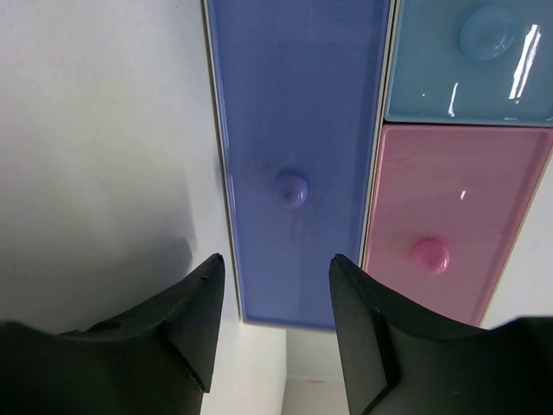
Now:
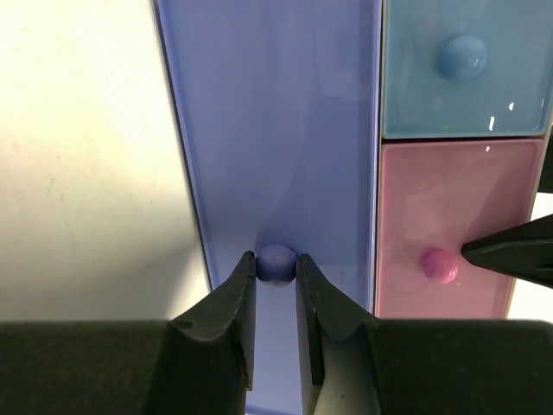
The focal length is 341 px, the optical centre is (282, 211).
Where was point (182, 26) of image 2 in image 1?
out of view
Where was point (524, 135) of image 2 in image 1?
moved
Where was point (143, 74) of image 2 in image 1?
out of view
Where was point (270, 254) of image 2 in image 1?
moved
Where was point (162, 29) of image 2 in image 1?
out of view
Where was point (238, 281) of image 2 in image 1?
on the gripper
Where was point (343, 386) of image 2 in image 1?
on the gripper
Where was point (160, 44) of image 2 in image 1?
out of view
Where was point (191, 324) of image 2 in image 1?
on the gripper
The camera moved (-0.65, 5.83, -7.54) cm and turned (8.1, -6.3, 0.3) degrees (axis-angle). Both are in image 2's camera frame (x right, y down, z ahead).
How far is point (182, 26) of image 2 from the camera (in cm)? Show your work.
Match in image 1: out of view, so can't triangulate
Depth by eye ≈ 12.1 cm
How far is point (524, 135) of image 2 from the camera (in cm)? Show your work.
Match in image 1: it moved, so can't triangulate
Depth by eye ≈ 16.5 cm
